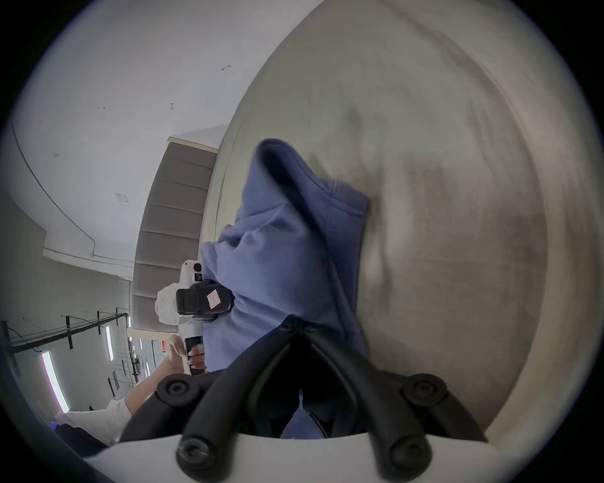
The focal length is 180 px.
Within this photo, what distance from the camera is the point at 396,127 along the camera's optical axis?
74 mm

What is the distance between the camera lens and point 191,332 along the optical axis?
0.231m

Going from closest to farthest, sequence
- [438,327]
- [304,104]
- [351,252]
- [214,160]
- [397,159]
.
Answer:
[438,327], [397,159], [351,252], [304,104], [214,160]

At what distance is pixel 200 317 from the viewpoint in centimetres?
19.5

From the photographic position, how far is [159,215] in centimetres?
74.4

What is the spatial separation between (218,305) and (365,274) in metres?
0.170

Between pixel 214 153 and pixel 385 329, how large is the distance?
4.296 ft

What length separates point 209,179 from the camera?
965 millimetres

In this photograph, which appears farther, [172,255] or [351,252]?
[172,255]

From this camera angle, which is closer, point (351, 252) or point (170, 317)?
point (351, 252)

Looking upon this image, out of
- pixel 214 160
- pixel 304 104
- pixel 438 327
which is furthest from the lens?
pixel 214 160

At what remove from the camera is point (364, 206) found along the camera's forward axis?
0.090 meters

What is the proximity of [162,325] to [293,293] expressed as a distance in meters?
0.937

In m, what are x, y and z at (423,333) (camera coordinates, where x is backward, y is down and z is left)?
(-0.056, 0.038, -0.050)

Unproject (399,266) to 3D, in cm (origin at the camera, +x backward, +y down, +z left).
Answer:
(-7.1, 1.1, -4.3)

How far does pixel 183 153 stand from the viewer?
0.891 meters

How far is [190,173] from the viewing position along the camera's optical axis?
0.896 m

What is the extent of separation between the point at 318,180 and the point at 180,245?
94.1 cm

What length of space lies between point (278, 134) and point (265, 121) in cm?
9.3

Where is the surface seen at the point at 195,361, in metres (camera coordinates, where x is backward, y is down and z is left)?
(-0.222, 0.201, 0.180)

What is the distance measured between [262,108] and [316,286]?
14.39 inches

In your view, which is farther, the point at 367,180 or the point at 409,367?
the point at 367,180

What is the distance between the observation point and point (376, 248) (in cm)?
8.3
